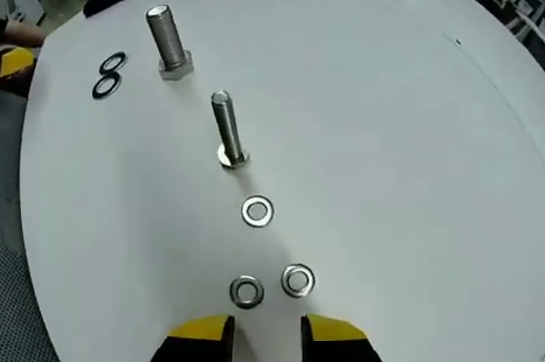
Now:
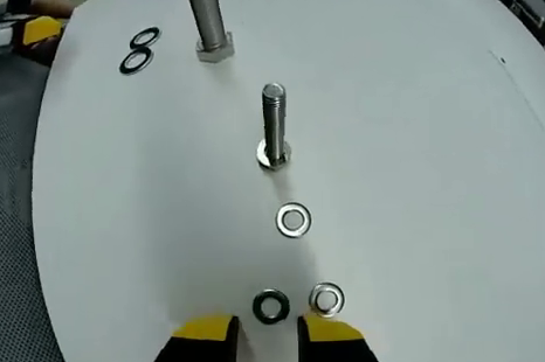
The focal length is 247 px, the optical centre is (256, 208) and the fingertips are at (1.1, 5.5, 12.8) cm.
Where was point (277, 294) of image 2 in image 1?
[251, 280]
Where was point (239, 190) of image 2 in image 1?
[206, 191]
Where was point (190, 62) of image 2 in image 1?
[154, 81]
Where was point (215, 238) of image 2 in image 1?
[190, 236]
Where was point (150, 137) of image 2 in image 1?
[124, 153]
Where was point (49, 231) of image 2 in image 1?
[39, 245]
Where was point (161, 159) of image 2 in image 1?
[136, 171]
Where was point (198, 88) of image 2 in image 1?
[163, 104]
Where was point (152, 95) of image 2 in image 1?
[123, 114]
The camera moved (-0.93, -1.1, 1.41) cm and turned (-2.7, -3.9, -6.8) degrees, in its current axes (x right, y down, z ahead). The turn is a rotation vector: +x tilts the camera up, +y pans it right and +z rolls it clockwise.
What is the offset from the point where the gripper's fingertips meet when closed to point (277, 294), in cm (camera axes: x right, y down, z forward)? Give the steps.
Match in image 1: (251, 280)
Lens distortion: small
Without the rotation = (251, 280) rotated by (2.7, 3.9, 6.8) degrees = (260, 267)
Parallax in y = 267 - 294 = -27 px
Pixels from centre = 267 - 208 = 59 px
Depth = (focal length * move down - pixels from centre * move ahead) / parallax = (247 * (-1.1) - 59 * 1.41) / (-27) = (-271.7 - 83.19) / (-27) = -354.89 / (-27) = 13.1 cm
Right of the camera ≈ 1.1 cm
Down from the camera ≈ 4.8 cm
Offset = (right, down, depth) - fingertips = (1.1, 4.8, 13.1) - (1.1, 5.5, 12.8) = (0.0, -0.7, 0.3) cm
Between the fingers? yes
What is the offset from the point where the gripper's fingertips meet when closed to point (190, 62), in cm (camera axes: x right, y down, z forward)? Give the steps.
Match in image 1: (154, 81)
Lens distortion: too large to triangulate
Depth by eye ≈ 17.0 cm
Right of the camera ≈ -5.4 cm
Down from the camera ≈ -11.9 cm
Offset = (right, down, depth) - fingertips = (-5.4, -11.9, 17.0) - (1.1, 5.5, 12.8) = (-6.5, -17.4, 4.2) cm
Between the fingers? no
